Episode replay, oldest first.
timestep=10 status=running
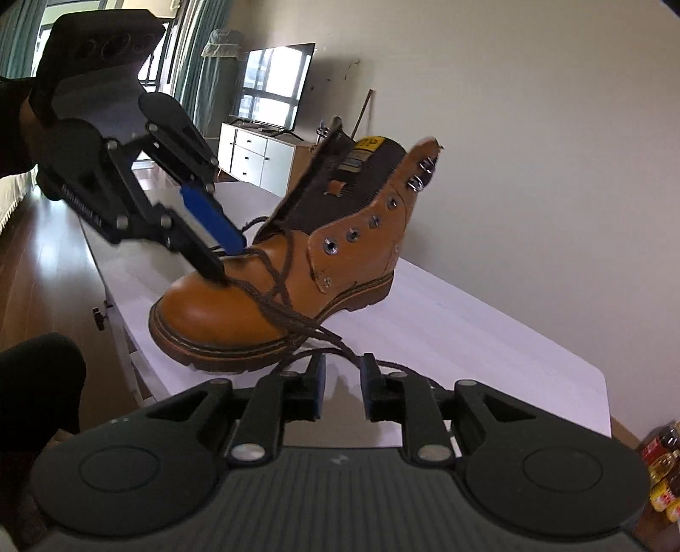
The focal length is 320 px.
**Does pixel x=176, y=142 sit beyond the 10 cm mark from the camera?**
Yes

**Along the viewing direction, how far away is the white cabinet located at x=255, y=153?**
Roughly 225.9 cm from the viewpoint.

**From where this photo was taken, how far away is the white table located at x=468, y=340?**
I'd estimate 35.8 cm.

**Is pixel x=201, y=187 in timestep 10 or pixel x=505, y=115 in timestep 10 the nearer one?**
Pixel x=201, y=187 in timestep 10, by the look of it.

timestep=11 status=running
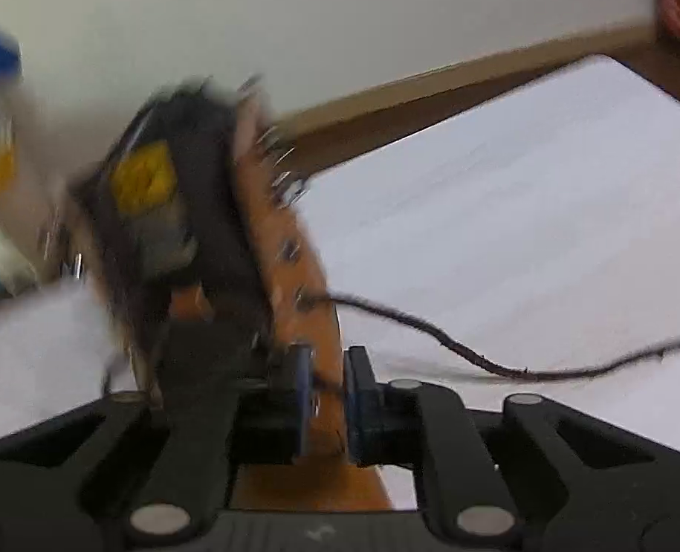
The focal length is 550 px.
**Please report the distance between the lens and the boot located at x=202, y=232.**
Roughly 19.5 cm.

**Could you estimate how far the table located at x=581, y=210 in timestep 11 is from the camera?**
Close to 34.4 cm.

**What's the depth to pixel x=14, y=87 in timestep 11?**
It's roughly 143.1 cm from the lens.

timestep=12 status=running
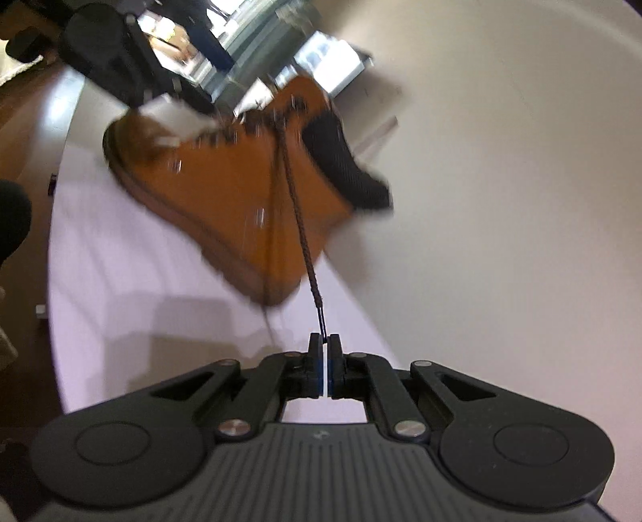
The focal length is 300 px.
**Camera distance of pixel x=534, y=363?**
It's 111.6 cm away.

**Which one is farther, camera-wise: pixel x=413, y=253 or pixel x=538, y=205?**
Probably pixel x=413, y=253.

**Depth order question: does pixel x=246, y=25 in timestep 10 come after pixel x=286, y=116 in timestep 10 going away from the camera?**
Yes

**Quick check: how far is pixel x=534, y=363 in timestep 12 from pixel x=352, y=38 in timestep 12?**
Roughly 308.1 cm.

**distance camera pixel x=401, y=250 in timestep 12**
Estimated at 172.4 cm.

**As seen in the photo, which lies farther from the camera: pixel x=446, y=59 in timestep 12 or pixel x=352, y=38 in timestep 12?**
Pixel x=352, y=38 in timestep 12, I'd say.

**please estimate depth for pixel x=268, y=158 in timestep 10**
Around 214.2 cm.

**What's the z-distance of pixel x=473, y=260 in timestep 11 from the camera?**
It's about 34.8 cm away.

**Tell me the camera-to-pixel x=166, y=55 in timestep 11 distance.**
It's roughly 145.7 cm from the lens.

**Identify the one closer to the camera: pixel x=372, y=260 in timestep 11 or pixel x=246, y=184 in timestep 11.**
Pixel x=246, y=184 in timestep 11, I think.

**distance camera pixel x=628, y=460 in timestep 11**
7.0 cm.

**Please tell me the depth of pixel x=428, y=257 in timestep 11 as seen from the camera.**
About 36.1 cm from the camera.

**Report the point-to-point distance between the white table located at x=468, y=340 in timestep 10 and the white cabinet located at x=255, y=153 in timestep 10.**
About 235.7 cm apart.

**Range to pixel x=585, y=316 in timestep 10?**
Roughly 108.8 cm from the viewpoint.

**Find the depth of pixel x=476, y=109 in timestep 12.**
About 148.2 cm.

